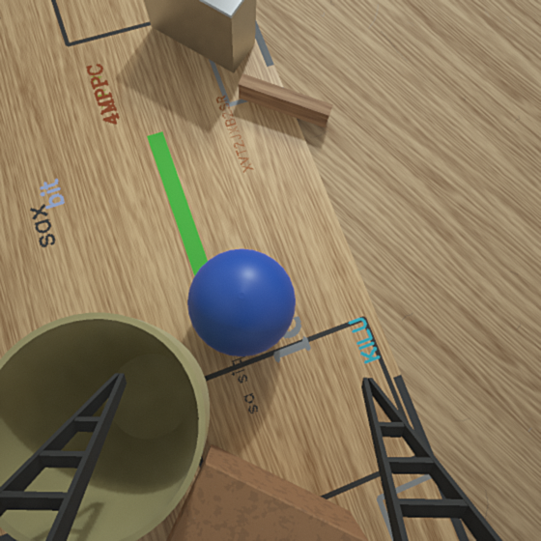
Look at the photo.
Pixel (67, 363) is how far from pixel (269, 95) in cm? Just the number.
19.2

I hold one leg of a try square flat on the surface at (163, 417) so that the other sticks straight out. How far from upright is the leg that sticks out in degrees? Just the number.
0

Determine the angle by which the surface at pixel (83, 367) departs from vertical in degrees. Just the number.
12

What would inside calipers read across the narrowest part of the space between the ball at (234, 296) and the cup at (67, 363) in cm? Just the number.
1.0

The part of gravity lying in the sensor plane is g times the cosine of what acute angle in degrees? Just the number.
79

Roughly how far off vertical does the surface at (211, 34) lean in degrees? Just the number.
0

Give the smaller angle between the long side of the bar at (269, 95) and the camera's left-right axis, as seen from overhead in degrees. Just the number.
19

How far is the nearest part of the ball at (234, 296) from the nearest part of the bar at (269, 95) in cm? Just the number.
10.3

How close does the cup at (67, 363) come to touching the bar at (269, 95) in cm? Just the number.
16.1

